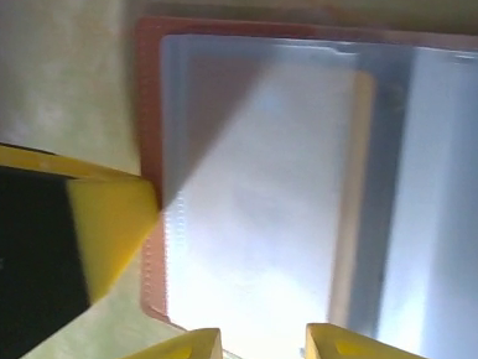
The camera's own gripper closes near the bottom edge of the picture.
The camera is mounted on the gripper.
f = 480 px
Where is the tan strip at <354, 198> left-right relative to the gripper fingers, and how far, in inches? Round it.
right by 1
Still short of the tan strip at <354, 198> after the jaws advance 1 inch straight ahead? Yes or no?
yes
